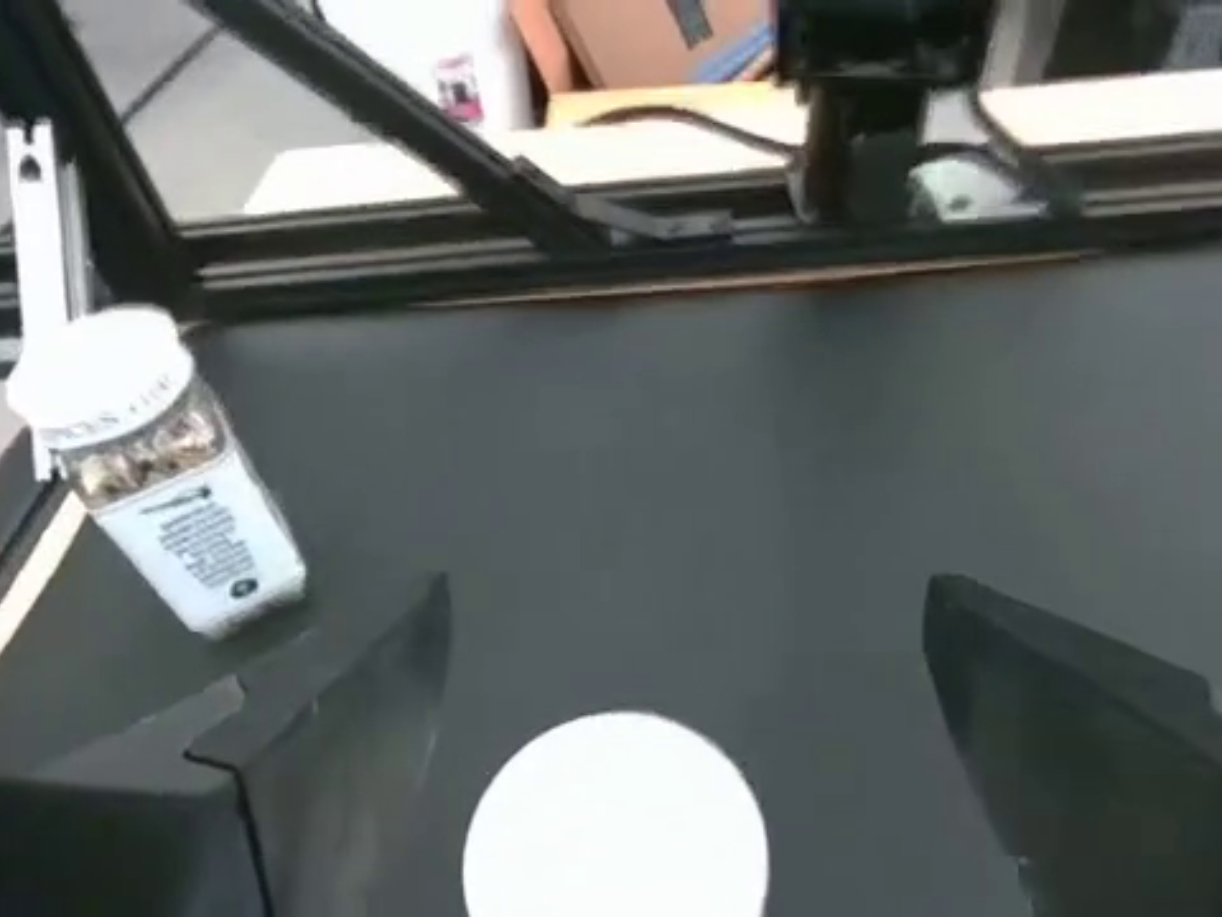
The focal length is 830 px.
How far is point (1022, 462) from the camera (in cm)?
30.6
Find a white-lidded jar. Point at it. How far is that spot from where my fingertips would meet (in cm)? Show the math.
Where the fingertips would meet: pixel (693, 604), depth: about 10.9 cm
White-lidded jar: pixel (110, 396), depth: about 22.2 cm
Forward = object depth - fingertip depth = 22.2 - 10.9 = 11.3 cm
Right of the fingertips: about -14.7 cm
Down from the fingertips: about -3.7 cm
Straight-line distance = sqrt(forward^2 + right^2 + down^2) = sqrt(11.3^2 + (-14.7)^2 + (-3.7)^2) = 18.9 cm
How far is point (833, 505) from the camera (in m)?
0.300
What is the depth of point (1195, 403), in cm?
31.7
